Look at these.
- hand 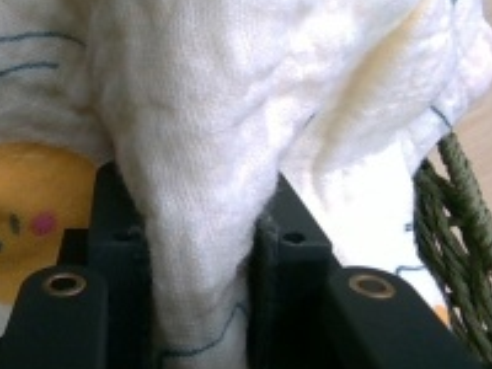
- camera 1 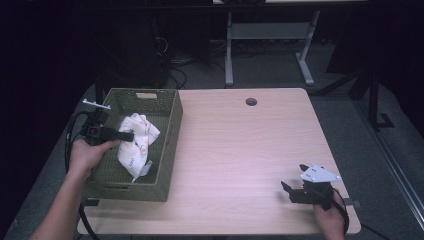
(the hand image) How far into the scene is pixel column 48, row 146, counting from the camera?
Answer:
93 millimetres
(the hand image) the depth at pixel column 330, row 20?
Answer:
89 millimetres
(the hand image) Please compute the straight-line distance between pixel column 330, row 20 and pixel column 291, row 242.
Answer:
37 millimetres
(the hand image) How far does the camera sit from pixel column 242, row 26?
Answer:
77 millimetres
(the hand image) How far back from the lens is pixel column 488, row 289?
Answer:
181 millimetres
